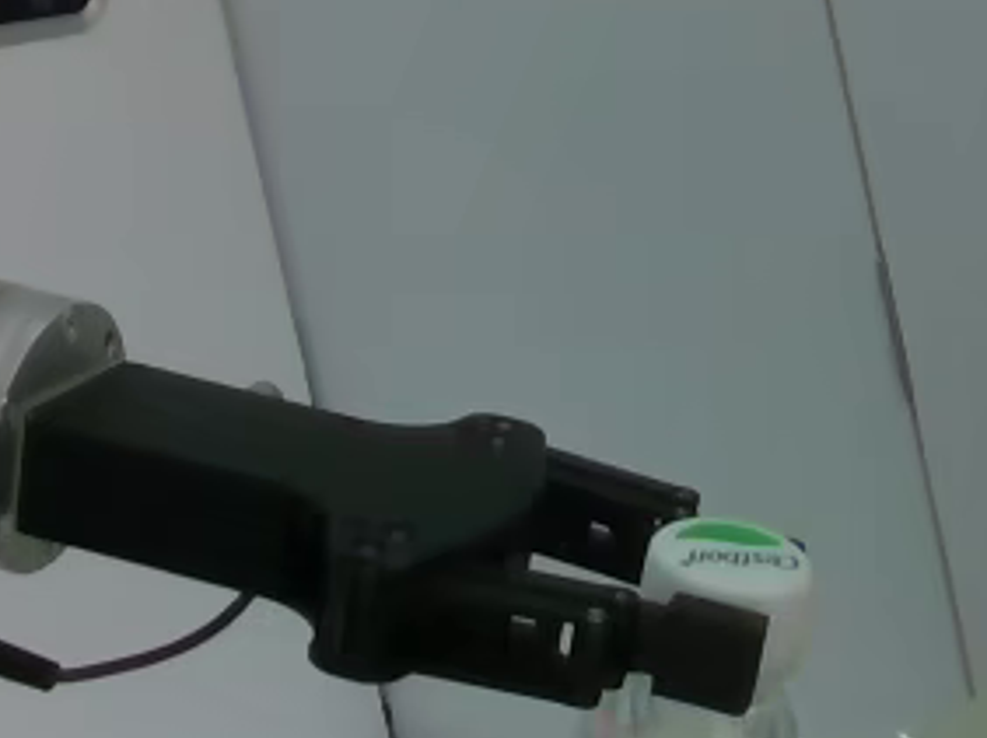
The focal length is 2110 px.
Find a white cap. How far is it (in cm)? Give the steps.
Pixel: (729, 561)
Edge pixels: (668, 526), (808, 643)
Apparent span = √((808 - 668)² + (643 - 526)²) = 182 px
Real span ≈ 3.5 cm
Depth = focal length · real span / apparent span = 2110 · 3.5 / 182 = 40.6 cm
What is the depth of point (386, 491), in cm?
40.2
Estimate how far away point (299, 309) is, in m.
1.005
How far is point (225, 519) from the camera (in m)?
0.402
